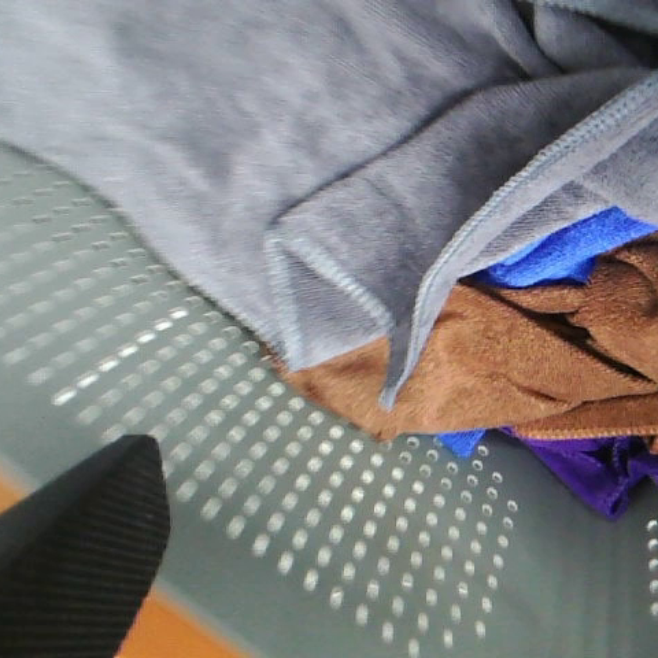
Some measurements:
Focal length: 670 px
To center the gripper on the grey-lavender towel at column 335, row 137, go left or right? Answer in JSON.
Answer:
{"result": "left"}
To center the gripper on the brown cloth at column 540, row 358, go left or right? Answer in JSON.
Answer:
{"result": "right"}
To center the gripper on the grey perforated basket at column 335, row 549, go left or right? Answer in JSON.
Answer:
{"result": "left"}
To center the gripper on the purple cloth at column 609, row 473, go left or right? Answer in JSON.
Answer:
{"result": "right"}
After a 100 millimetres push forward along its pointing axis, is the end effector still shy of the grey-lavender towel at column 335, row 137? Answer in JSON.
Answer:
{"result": true}
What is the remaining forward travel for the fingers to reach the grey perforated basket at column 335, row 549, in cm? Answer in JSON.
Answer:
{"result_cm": 10.3}
